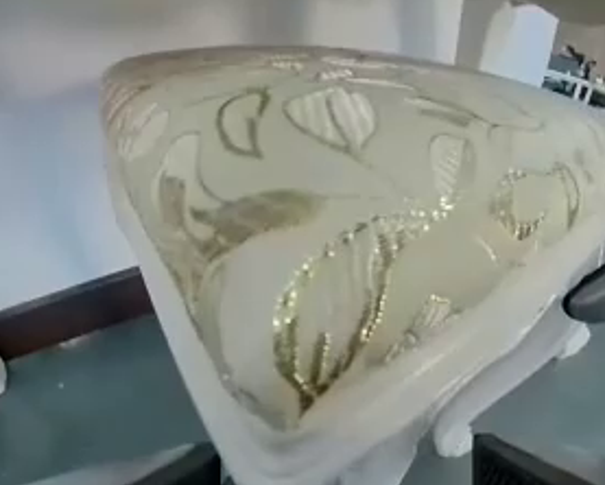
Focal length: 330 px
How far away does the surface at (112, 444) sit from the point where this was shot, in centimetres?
Approx. 37.9 cm.
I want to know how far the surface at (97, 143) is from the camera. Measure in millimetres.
Approx. 421 mm.
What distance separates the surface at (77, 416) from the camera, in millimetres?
Approx. 407 mm.
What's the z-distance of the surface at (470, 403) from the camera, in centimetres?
Approx. 26.7 cm.
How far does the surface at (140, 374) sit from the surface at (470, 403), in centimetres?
Approx. 46.7 cm.
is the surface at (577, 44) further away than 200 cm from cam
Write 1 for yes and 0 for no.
1
